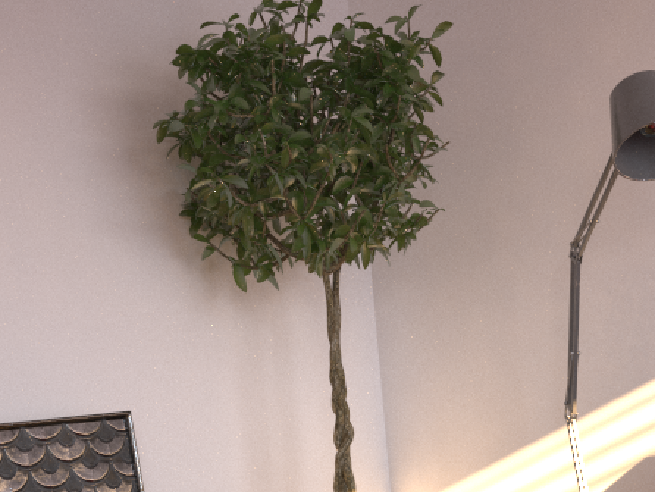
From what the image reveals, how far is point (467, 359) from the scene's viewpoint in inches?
146

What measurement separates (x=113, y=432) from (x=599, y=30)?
161 centimetres

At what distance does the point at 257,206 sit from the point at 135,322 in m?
0.45

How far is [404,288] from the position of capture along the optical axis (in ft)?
12.7

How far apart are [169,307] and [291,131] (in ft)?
2.25

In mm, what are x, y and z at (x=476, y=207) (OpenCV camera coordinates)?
(422, -106, 3702)

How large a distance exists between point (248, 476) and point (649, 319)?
1.15m

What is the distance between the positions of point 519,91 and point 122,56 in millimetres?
1063

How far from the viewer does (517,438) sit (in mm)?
3584

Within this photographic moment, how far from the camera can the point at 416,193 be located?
3.86 meters

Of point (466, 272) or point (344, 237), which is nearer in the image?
point (344, 237)

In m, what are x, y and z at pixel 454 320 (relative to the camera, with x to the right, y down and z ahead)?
(0.37, 0.22, 3.75)

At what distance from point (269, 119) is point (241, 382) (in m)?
0.82

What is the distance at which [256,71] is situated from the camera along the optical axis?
3137 mm

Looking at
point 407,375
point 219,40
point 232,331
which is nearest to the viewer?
point 219,40

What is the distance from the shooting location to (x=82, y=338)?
3207 millimetres

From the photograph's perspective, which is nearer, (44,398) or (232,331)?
(44,398)

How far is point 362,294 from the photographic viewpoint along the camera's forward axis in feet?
12.9

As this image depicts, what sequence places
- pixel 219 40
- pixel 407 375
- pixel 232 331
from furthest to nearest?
pixel 407 375
pixel 232 331
pixel 219 40

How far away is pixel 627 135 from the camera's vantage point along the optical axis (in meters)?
2.56

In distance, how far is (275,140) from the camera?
3.20m

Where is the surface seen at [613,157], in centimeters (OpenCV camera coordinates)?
(57, -17, 261)

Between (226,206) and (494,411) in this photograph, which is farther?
(494,411)
